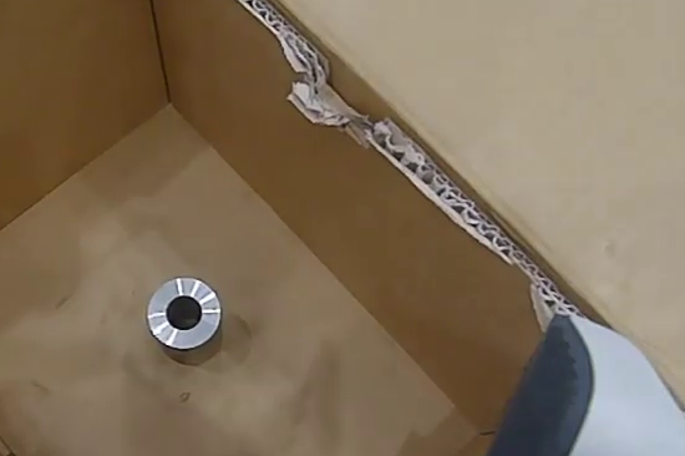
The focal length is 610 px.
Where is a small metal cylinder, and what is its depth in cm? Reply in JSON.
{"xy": [186, 309], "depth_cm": 32.1}
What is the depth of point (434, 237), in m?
0.248
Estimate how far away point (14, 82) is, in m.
0.289
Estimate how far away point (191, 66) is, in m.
0.329
